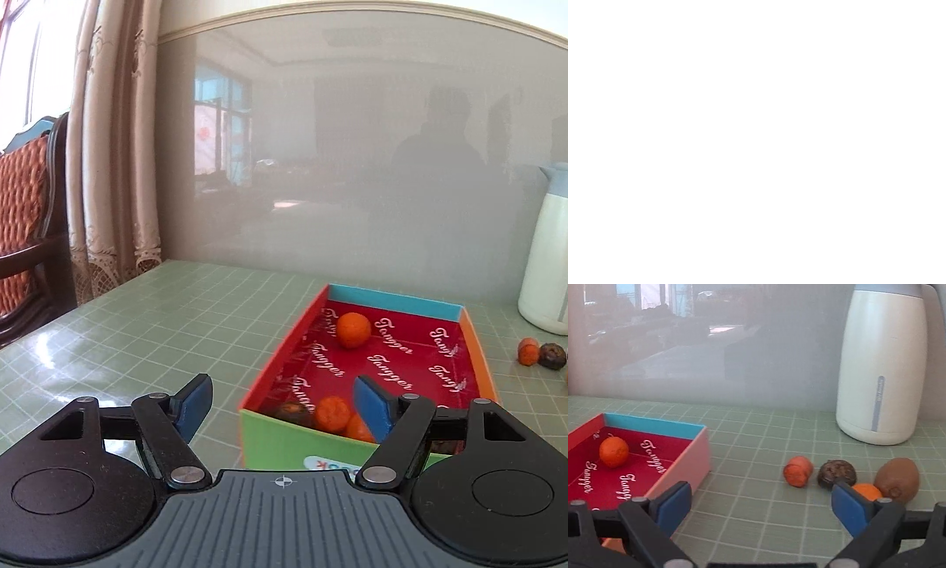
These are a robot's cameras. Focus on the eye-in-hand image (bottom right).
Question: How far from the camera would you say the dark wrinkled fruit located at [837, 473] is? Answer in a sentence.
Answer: The dark wrinkled fruit located at [837, 473] sits about 0.272 m away.

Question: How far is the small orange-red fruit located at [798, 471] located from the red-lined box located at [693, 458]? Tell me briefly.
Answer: Straight line: 0.104 m.

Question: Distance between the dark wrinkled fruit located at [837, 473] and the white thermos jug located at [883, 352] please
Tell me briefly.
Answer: Around 0.158 m, point to point.

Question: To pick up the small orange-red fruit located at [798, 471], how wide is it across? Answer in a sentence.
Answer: That'd be about 0.028 m.

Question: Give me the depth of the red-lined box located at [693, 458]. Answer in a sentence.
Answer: It's roughly 0.266 m from the lens.

